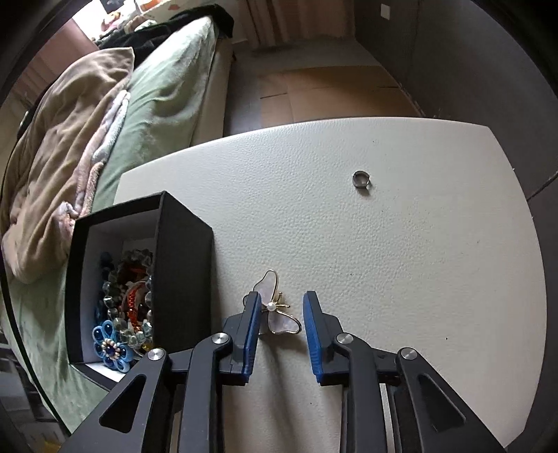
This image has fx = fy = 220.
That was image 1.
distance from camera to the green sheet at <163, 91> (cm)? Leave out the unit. 29
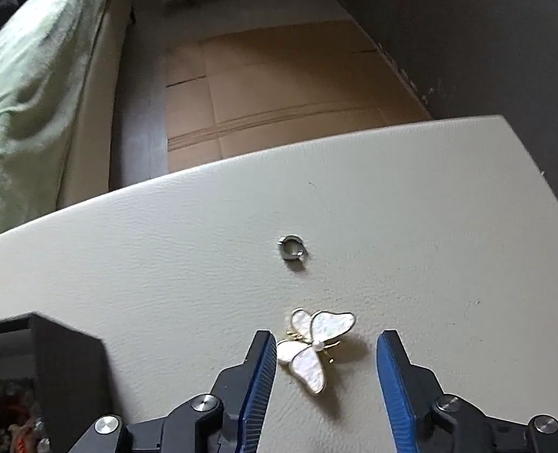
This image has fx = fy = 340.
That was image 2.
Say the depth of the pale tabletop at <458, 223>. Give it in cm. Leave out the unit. 17
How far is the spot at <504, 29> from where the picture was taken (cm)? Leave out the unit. 46
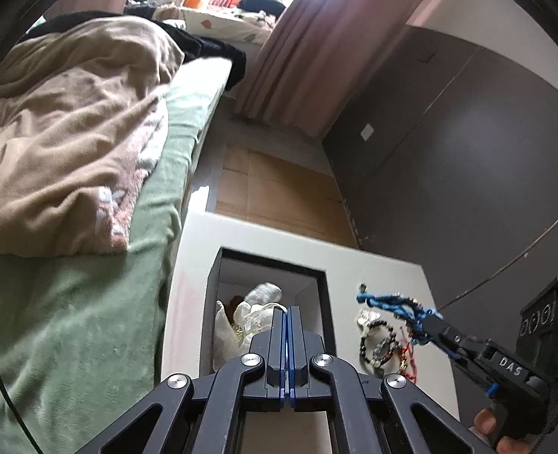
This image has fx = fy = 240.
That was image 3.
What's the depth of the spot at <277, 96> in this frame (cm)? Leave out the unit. 131
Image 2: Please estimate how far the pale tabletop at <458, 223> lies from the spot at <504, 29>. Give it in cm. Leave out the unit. 59
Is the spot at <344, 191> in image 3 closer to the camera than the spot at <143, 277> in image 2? No.
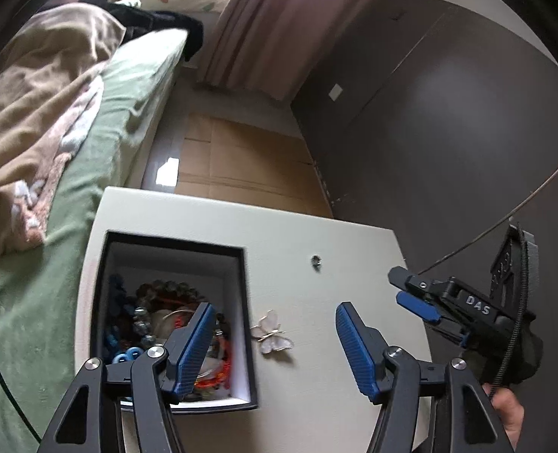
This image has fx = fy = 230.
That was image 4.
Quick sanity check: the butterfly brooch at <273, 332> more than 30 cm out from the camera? No.
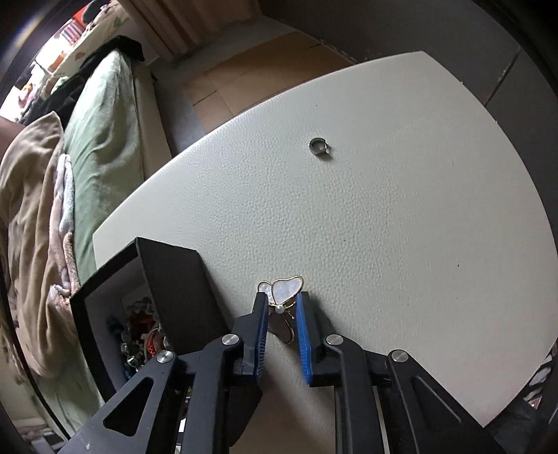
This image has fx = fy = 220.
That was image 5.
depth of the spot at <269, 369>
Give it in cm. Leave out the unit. 12
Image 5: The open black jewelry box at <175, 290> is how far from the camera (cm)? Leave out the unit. 10
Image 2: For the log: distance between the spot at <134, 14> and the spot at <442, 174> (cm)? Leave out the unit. 145
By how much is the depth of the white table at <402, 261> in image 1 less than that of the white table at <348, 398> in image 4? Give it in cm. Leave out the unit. 7
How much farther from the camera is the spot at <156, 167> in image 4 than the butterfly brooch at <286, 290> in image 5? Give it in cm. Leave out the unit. 65
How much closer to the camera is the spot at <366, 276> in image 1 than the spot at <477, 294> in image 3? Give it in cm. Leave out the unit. 38
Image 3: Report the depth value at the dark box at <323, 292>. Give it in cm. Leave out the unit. 21
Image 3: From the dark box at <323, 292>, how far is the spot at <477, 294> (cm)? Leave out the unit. 65
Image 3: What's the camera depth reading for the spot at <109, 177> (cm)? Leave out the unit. 21
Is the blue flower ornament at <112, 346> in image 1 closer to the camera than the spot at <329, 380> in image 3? No.
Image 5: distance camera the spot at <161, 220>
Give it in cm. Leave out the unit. 15
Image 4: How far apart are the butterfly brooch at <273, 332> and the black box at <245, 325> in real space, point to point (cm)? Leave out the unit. 7
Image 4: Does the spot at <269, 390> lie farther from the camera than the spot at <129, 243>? Yes.
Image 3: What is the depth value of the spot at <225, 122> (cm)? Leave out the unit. 132
